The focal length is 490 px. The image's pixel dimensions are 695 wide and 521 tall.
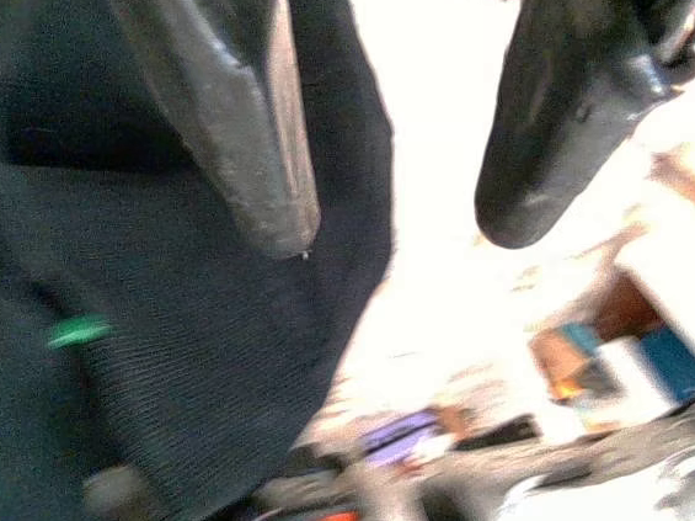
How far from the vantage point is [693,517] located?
5.77 inches

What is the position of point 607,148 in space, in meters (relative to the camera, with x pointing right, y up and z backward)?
(0.036, 0.015, -0.065)

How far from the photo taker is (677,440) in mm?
158

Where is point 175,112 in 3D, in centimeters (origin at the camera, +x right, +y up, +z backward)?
(-2.2, 1.9, -6.3)

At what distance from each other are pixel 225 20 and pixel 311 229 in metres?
0.045

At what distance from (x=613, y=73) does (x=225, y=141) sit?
5.0 centimetres

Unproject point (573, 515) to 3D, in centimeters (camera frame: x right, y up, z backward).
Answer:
(6.8, -7.7, -14.1)

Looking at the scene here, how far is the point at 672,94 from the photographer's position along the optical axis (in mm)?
59

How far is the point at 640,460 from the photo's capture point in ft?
0.485

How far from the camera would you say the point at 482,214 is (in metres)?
0.097

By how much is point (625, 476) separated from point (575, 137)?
0.126m

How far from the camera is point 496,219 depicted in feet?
0.304

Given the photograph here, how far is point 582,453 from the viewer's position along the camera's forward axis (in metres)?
0.156

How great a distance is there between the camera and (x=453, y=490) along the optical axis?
0.144 m

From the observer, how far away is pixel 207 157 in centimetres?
6.7
